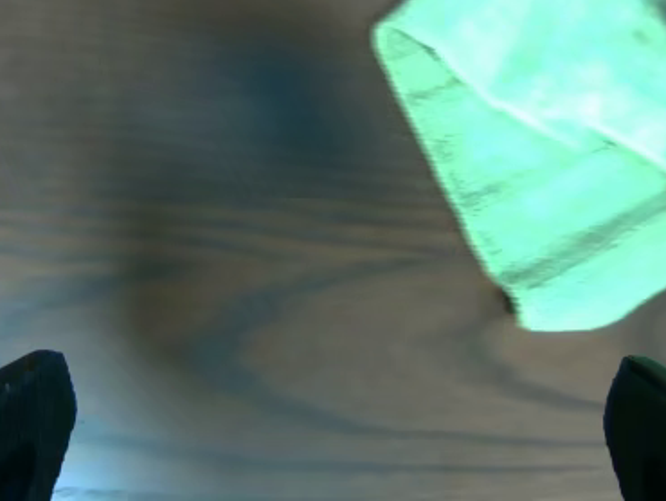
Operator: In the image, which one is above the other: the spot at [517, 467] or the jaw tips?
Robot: The jaw tips appear above the spot at [517, 467] in the image.
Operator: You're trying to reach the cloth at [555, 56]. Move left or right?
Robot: Right, as far as I can tell.
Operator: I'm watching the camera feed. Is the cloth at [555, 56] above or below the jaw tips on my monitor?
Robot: The cloth at [555, 56] appears above the jaw tips in the frame.
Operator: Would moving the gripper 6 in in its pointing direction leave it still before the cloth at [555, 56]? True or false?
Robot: true
